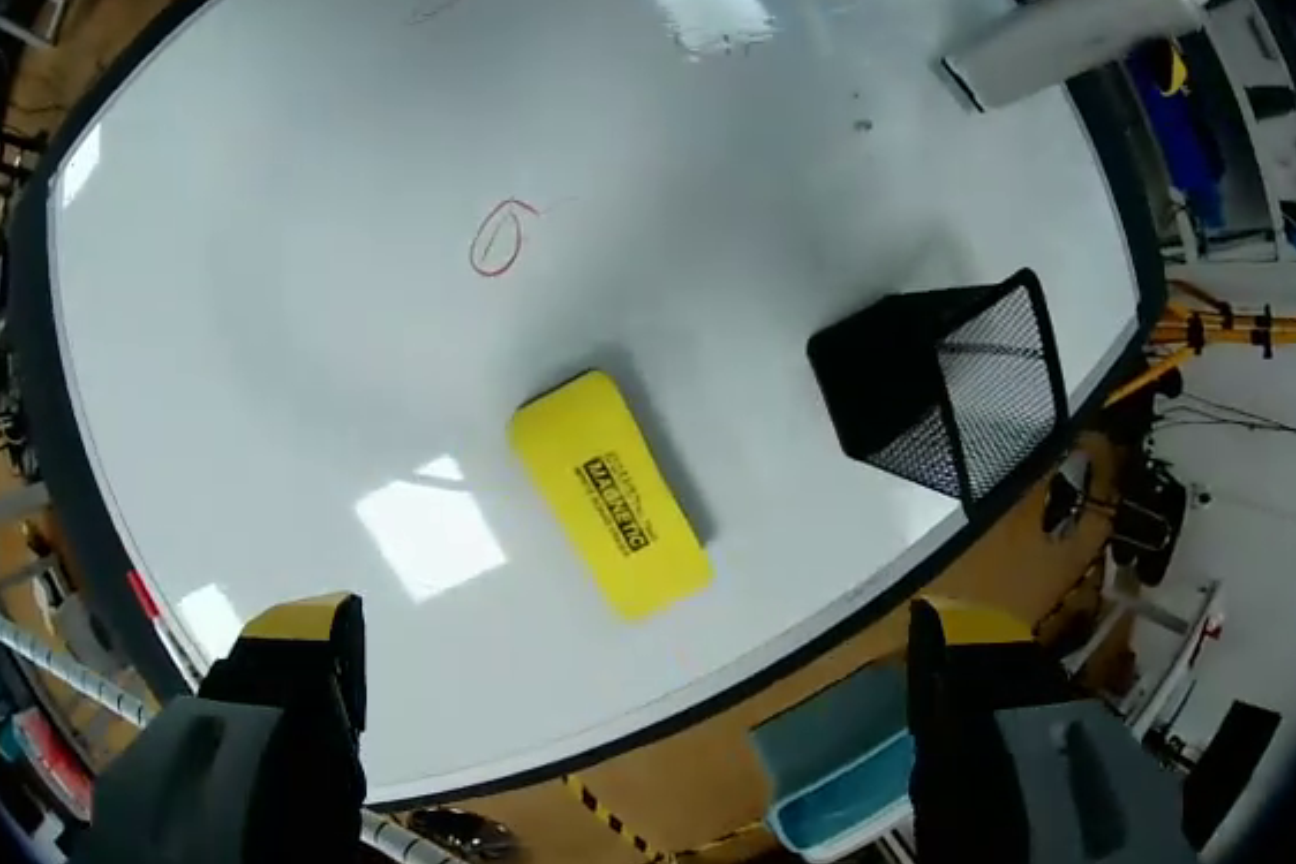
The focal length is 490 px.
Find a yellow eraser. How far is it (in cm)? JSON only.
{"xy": [575, 436], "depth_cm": 19.7}
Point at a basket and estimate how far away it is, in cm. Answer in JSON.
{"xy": [939, 383], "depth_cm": 14.2}
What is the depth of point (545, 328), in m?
0.22
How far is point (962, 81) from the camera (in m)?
0.21
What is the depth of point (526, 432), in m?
0.20
